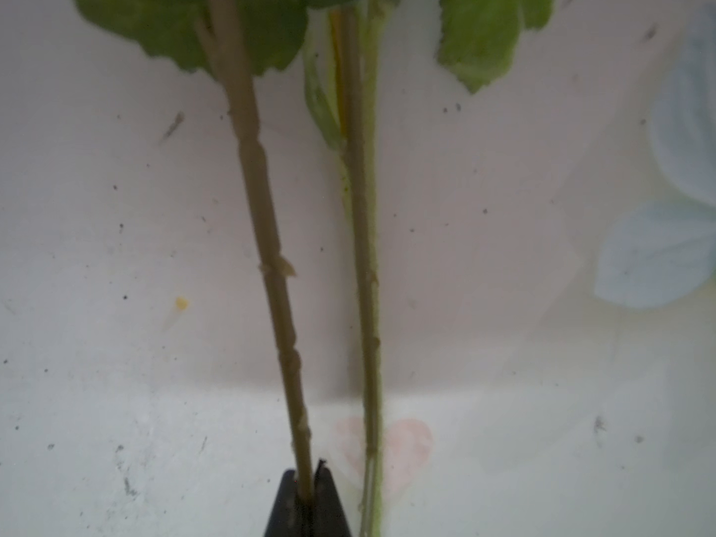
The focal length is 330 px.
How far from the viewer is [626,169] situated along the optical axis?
0.122m

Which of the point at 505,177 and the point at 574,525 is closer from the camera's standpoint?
the point at 505,177

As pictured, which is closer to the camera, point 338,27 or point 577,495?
point 338,27

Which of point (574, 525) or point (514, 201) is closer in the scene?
point (514, 201)

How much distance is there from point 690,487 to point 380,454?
11.9cm

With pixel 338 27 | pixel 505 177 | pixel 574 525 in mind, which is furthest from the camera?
pixel 574 525

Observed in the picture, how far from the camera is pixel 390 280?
11.4 centimetres

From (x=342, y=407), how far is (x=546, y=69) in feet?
0.386

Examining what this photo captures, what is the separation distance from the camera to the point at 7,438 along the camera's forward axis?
98mm

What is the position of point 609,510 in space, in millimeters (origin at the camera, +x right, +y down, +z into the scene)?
(94, 87, 139)

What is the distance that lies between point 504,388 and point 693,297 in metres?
0.068

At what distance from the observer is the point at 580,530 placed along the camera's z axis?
0.454 feet

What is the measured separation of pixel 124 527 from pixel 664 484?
20.6cm

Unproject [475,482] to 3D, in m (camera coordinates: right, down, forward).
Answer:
(0.043, 0.075, 0.129)

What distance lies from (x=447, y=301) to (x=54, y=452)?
5.88 inches

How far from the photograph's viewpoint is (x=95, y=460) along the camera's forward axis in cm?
10.4

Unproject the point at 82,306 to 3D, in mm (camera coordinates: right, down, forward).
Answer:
(-92, 12, 97)

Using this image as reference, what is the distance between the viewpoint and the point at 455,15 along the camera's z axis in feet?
0.329

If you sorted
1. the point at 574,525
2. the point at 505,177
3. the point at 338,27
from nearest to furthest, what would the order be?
the point at 338,27
the point at 505,177
the point at 574,525

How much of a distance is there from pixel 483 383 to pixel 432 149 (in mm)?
76

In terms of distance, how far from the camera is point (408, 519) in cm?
12.6

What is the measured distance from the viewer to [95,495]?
105 mm

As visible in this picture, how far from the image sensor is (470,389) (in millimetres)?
124
